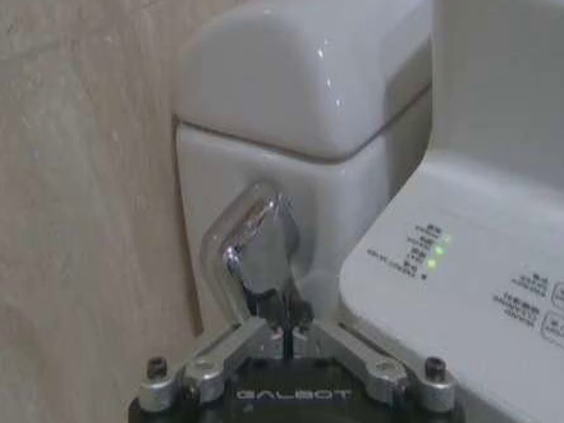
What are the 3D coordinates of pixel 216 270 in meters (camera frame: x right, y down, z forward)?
(-0.035, 0.023, 0.216)

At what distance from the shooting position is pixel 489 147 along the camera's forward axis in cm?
22.2

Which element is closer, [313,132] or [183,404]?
[183,404]

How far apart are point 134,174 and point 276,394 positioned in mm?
217

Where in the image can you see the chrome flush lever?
(257, 246)

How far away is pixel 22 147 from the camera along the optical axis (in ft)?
0.807

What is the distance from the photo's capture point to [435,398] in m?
0.124

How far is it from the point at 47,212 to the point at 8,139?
41mm

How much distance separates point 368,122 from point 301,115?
0.044 meters

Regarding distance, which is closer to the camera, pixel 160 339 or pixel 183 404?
pixel 183 404

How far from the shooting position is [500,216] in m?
0.218

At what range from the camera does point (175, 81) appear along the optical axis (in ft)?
1.053

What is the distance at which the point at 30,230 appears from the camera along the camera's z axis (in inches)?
10.01

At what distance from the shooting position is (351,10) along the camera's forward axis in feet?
0.896

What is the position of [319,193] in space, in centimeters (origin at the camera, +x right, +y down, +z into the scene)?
(2.3, -0.9, 26.9)

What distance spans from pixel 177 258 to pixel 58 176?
0.108 metres

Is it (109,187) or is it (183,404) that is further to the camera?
(109,187)

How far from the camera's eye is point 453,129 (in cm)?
22.9
